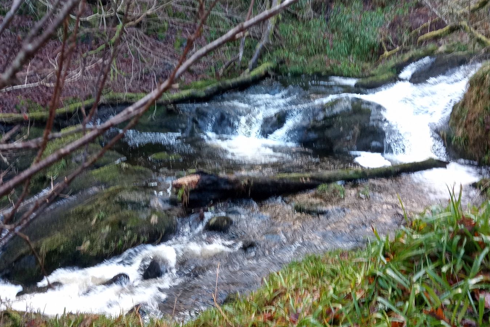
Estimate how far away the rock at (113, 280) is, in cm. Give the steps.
Opposite edges: (101, 283), (129, 281)
True span ≈ 34.3 cm
Apparent span = √((129 - 101)² + (283 - 281)²) = 28 px
Focal length ≈ 420 px
Distance from the camera = focal length · true span / apparent span = 420 · 34.3 / 28 = 514.5 cm
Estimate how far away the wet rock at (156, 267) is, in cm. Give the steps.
Opposite edges: (143, 270), (167, 270)
True span ≈ 30.0 cm
Apparent span = 167 - 143 = 24 px
Distance from the camera = focal length · true span / apparent span = 420 · 30.0 / 24 = 525.0 cm
